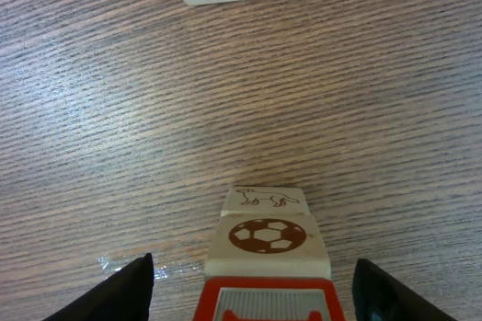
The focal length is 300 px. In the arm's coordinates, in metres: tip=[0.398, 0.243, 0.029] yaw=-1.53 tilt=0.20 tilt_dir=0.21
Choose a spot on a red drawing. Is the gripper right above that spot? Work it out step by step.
Red drawing: at (260, 235)
Spot straight below the gripper: (256, 220)
Gap right in the picture ≈ 0.003 m
Gap up in the picture ≈ 0.017 m (measured in the arm's xy plane; from this camera angle, the point appears below the landing spot)
Picture right, in the arm's axes = (cos(yaw), sin(yaw)) = (cos(-1.53), sin(-1.53)) = (0.041, -0.999)
Picture up, in the arm's axes = (-sin(yaw), cos(yaw)) = (0.999, 0.041)
Move = gap right × picture right + gap up × picture up = 0.003 × (0.041, -0.999) + 0.017 × (0.999, 0.041) = (0.017, -0.002) m
New position = tip + move = (0.398, 0.243) + (0.017, -0.002) = (0.415, 0.241) m
Length of the move = √(0.017² + (-0.002)²) = 0.017 m
Lined up (within 0.02 m)? 0.017 < 0.02, so yes
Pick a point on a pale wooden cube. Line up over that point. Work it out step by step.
Pale wooden cube: at (250, 200)
Spot straight below the gripper: (256, 220)
Gap right in the picture ≈ -0.001 m
Gap up in the picture ≈ 0.016 m
Picture right, in the arm's axes = (cos(yaw), sin(yaw)) = (cos(-1.53), sin(-1.53)) = (0.041, -0.999)
Picture up, in the arm's axes = (-sin(yaw), cos(yaw)) = (0.999, 0.041)
Move = gap right × picture right + gap up × picture up = -0.001 × (0.041, -0.999) + 0.016 × (0.999, 0.041) = (0.016, 0.002) m
New position = tip + move = (0.398, 0.243) + (0.016, 0.002) = (0.414, 0.245) m
Length of the move = √(0.016² + 0.002²) = 0.016 m
Already lined up (within 0.02 m)? 0.016 < 0.02, so yes
